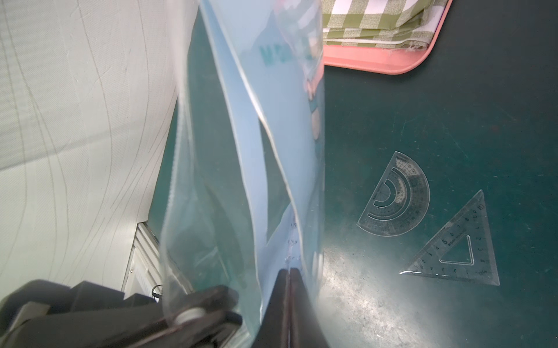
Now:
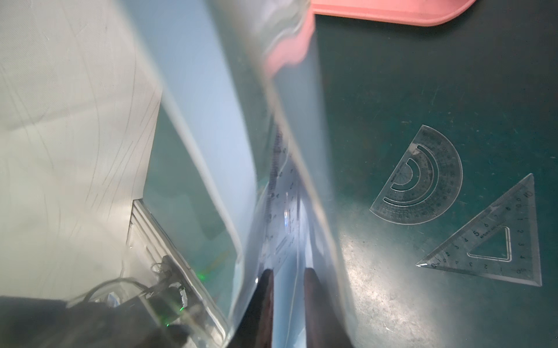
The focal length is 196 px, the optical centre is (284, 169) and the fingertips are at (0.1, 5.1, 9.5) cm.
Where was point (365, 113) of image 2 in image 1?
[349, 141]
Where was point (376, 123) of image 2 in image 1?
[359, 150]
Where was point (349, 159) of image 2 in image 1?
[338, 181]
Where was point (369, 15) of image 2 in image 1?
[348, 65]
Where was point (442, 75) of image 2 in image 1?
[407, 112]
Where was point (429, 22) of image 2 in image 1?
[395, 72]
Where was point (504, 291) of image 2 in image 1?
[472, 291]
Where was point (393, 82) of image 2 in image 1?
[370, 116]
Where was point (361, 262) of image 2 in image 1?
[352, 273]
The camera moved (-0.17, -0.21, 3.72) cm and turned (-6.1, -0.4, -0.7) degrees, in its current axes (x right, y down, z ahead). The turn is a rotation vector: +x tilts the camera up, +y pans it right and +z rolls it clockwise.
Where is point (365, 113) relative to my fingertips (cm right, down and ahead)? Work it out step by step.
In image 1: (349, 141)
Lens distortion: small
With the camera's turn undone = (349, 141) rotated by (6.1, 0.4, 0.7) degrees = (352, 120)
Parallax in x = 352 - 365 = -13 px
Pixels from centre = 352 - 284 = 68 px
Depth = (focal length × move right - pixels from centre × move ahead) / parallax = (196 × (-0.17) - 68 × 3.72) / (-13) = (-33.32 - 252.96) / (-13) = -286.28 / (-13) = 22.0 cm
Right of the camera ≈ 9.0 cm
Down from the camera ≈ -5.9 cm
Offset = (right, down, depth) - fingertips = (9.0, -5.9, 22.0) - (0.1, 5.1, 9.5) = (8.9, -11.0, 12.5) cm
Is that point where the fingertips would close? no
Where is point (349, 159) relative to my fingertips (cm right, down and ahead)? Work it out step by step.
In image 1: (338, 181)
Lens distortion: small, but non-square pixels can throw off triangulation
Estimated depth ≈ 23.7 cm
Right of the camera = (x - centre x) × depth / focal length = (349 - 284) × 23.7 / 196 = 7.9 cm
Down from the camera = (y - centre y) × depth / focal length = (159 - 169) × 23.7 / 196 = -1.2 cm
Offset = (right, down, depth) - fingertips = (7.9, -1.2, 23.7) - (0.1, 5.1, 9.5) = (7.8, -6.3, 14.2) cm
Is that point where the fingertips would close? no
